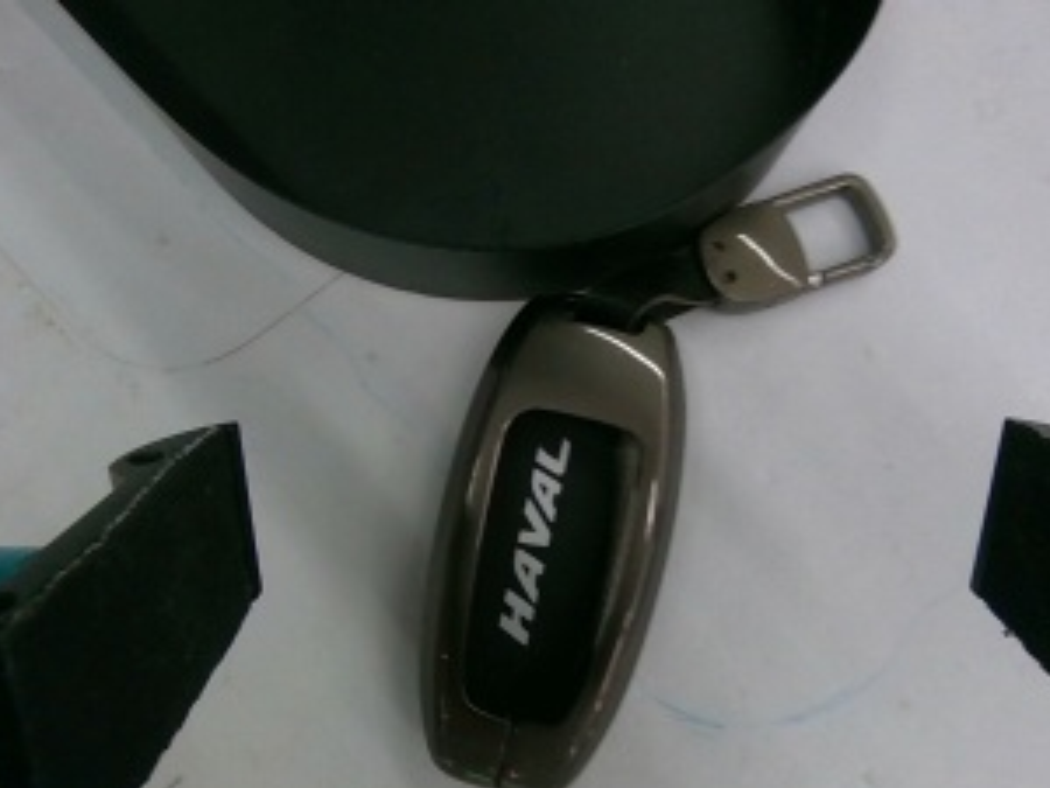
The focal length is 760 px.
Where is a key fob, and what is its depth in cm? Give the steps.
Location: (565, 474)
Edges: (497, 785), (599, 327)
Span in the image = √((599 − 497)² + (785 − 327)²) = 469 px
True span ≈ 8.2 cm
Depth = focal length × true span ÷ span in the image = 760 × 8.2 ÷ 469 = 13.3 cm
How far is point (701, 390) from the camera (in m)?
0.157
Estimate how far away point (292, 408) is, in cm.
15.1
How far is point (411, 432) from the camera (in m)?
0.152
